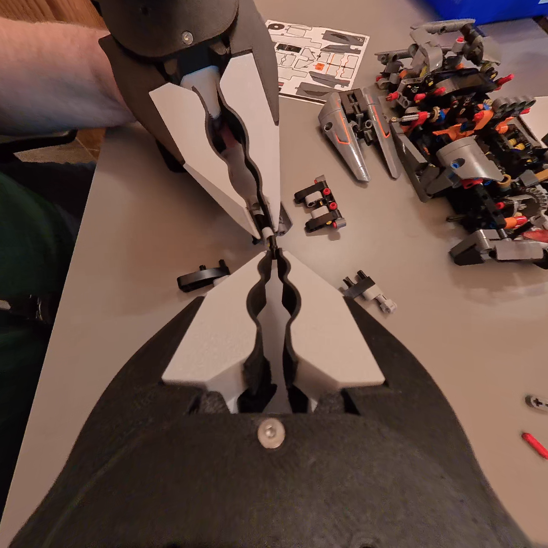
[request] Which lies at a shorter distance from the camera: the surface at (312, 263) or the surface at (283, 30)?
[a] the surface at (283, 30)
[b] the surface at (312, 263)
[reply] [b]
[request] The surface at (60, 388) closer than 31 cm to the lens?
[a] No
[b] Yes
[reply] [b]
[request] In the actual world, the thin black pin at pixel (273, 244) is how far from the grey table at pixel (437, 320)?
[a] 22.2 cm
[b] 13.9 cm
[c] 8.7 cm
[reply] [b]
[request] Could you estimate how far the grey table at pixel (437, 320) is from the camera?
[a] 26.3 cm
[b] 17.6 cm
[reply] [b]
[request] I'm trying to tell which is farther from the camera, the thin black pin at pixel (273, 244) or the surface at (383, 234).
[a] the surface at (383, 234)
[b] the thin black pin at pixel (273, 244)
[reply] [a]
[request] How far off is the surface at (4, 53) from whoever took this picture?
[a] 13.8 cm
[b] 27.1 cm
[c] 9.8 cm
[d] 19.3 cm
[reply] [d]
[request] the depth at the surface at (58, 360)?
[a] 3.6 cm
[b] 7.8 cm
[c] 16.7 cm
[reply] [c]
[request] camera to the surface at (320, 337) distance pls
[a] 11.5 cm
[b] 17.3 cm
[c] 7.6 cm
[reply] [c]
